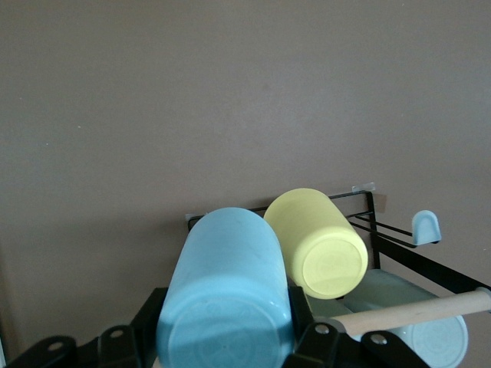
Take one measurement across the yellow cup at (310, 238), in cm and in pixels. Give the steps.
Physical span ≈ 9.9 cm
Edge pixels: (278, 196), (350, 291)
Span in pixels = sqrt((350 - 278)^2 + (291 - 196)^2) = 119 px
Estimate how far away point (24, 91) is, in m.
0.326
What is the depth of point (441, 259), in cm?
39.7
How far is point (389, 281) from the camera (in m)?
0.271
